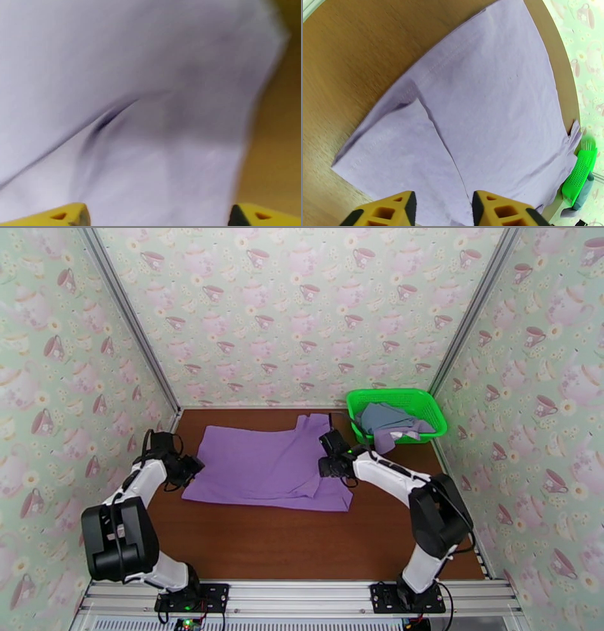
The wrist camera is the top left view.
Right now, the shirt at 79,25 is 126 millimetres from the gripper tips.
